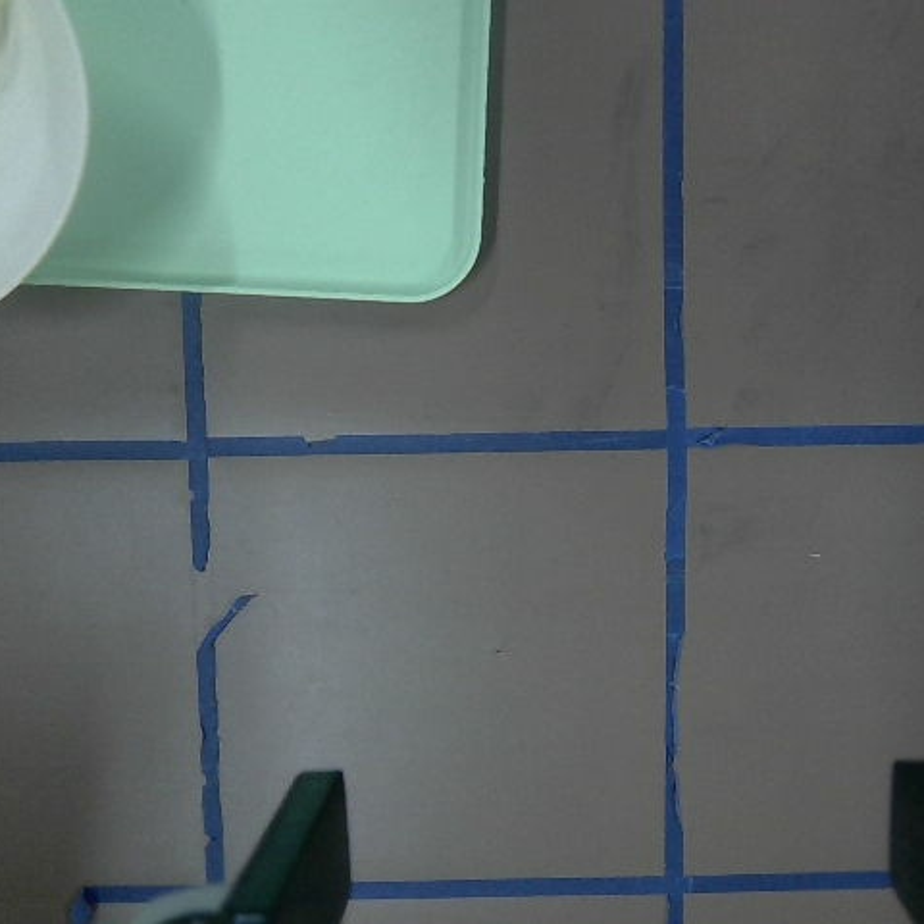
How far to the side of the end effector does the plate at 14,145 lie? left by 277 millimeters
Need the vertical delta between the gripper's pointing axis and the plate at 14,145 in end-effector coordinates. up by 185 millimeters
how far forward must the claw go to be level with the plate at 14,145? 295 millimeters
